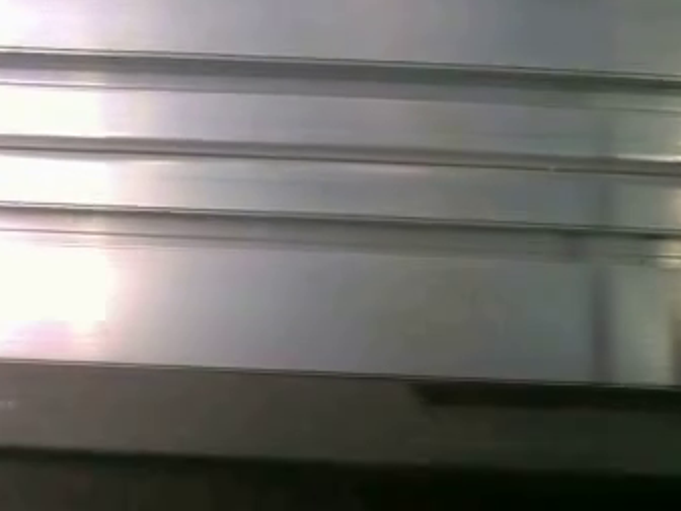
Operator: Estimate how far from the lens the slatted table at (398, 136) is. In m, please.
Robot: 0.216 m
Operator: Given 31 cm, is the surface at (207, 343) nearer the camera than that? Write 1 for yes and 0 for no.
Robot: 1
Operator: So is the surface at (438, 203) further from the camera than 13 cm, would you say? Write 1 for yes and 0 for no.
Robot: 1
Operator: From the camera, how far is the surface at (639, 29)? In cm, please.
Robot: 21.1 cm
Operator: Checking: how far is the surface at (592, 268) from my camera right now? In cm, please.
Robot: 21.3 cm
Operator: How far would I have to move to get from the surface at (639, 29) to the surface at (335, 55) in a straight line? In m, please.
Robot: 0.080 m
